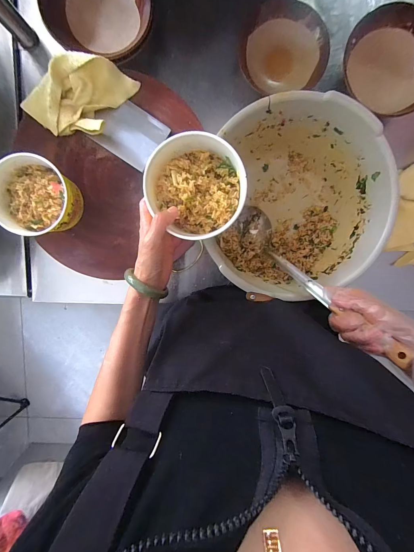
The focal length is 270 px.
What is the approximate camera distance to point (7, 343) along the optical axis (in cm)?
155.8

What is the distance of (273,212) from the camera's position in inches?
22.53

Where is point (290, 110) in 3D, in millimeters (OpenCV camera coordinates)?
(137, -272, 441)

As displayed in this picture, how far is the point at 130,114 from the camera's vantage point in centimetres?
50.9

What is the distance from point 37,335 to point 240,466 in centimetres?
173.6

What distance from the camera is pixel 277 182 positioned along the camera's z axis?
562 millimetres

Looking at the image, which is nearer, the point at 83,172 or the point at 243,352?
the point at 243,352

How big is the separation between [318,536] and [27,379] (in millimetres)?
1915

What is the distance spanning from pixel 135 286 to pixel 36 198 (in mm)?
265

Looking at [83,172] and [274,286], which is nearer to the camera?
[274,286]

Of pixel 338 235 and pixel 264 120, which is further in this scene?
pixel 338 235

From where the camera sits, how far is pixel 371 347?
344mm

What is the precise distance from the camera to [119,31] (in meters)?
0.503

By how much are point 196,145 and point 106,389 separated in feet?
1.140

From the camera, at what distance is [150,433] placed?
7.60 inches

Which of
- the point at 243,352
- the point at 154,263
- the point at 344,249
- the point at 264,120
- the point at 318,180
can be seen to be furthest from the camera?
the point at 318,180

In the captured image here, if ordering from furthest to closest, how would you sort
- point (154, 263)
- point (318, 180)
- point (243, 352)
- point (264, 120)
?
point (318, 180), point (264, 120), point (154, 263), point (243, 352)

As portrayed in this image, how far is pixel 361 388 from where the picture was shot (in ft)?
0.679

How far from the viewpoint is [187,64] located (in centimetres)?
53.7

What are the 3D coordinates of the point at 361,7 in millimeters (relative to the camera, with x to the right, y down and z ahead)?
(299, -518, 519)

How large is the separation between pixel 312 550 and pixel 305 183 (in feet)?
1.877

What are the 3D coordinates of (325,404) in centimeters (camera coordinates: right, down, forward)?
(8.5, 9.3, 19.2)

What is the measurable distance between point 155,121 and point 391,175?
42.2 centimetres
